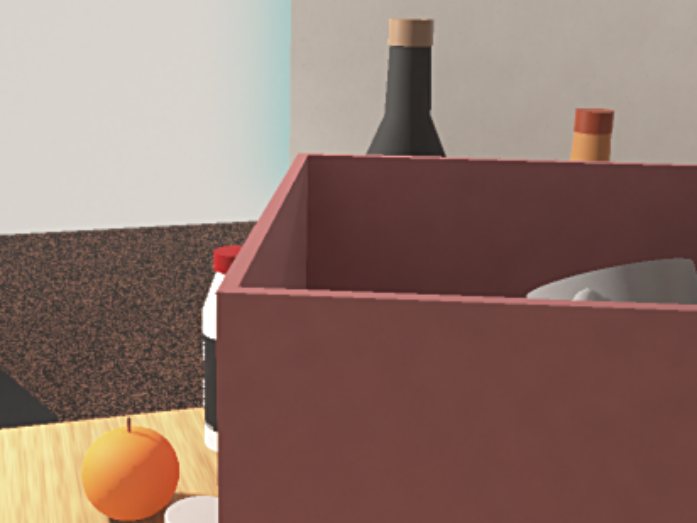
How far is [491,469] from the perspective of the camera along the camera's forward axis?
348 mm

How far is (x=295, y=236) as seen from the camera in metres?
0.550

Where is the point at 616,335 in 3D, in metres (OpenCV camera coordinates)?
(0.090, 0.025, 0.333)

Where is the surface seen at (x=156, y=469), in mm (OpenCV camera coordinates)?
(-116, 125, 589)

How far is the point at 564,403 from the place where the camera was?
13.39 inches

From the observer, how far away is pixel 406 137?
0.667 meters

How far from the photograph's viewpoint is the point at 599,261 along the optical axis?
2.058 ft

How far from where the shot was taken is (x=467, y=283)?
0.635 metres

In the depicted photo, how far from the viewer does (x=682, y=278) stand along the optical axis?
1.424 feet

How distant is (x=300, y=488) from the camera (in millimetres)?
353

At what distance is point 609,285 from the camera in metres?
0.427

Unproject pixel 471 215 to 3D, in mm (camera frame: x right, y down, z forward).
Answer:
(77, -29, 623)
